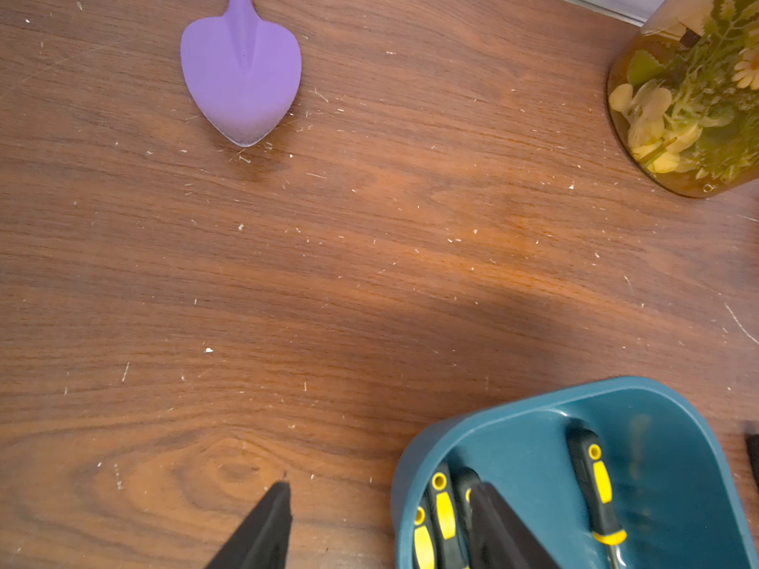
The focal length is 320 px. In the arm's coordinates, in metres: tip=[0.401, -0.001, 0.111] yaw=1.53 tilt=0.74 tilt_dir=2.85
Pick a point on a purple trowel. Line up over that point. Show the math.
Purple trowel: at (240, 53)
Spot straight below the gripper: (341, 441)
Error right in the picture ≈ -0.072 m
Error up in the picture ≈ 0.226 m
Picture right, in the arm's axes = (cos(yaw), sin(yaw)) = (cos(1.53), sin(1.53)) = (0.041, 0.999)
Picture up, in the arm's axes = (-sin(yaw), cos(yaw)) = (-0.999, 0.041)
Move = error right × picture right + error up × picture up = -0.072 × (0.041, 0.999) + 0.226 × (-0.999, 0.041) = (-0.229, -0.063) m
New position = tip + move = (0.401, -0.001) + (-0.229, -0.063) = (0.172, -0.064) m
Distance to move = √((-0.229)² + (-0.063)²) = 0.238 m
Lined up before moving (within 0.02 m)? 0.238 ≥ 0.02, so no
